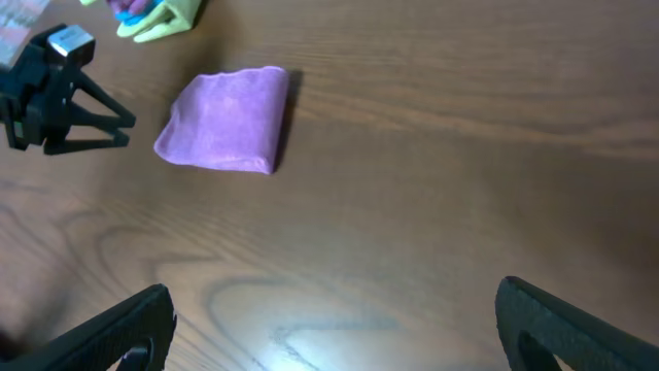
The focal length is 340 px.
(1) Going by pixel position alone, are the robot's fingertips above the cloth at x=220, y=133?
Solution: No.
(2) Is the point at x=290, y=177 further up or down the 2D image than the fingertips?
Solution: Up.
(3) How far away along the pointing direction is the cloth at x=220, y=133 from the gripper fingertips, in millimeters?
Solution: 299
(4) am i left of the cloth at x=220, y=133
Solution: No.
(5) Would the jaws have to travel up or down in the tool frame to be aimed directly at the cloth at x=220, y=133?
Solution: down
